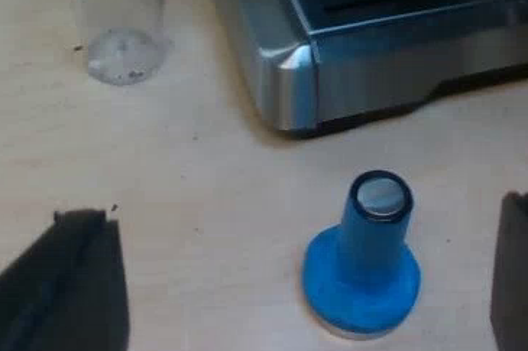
I'm wondering whether the blue tamper is less wide than 100 mm. (yes/no) yes
Tell me how far it is between the espresso machine located at (462, 5) and the blue tamper located at (362, 262). 147 mm
which is deeper the espresso machine or the blue tamper the espresso machine
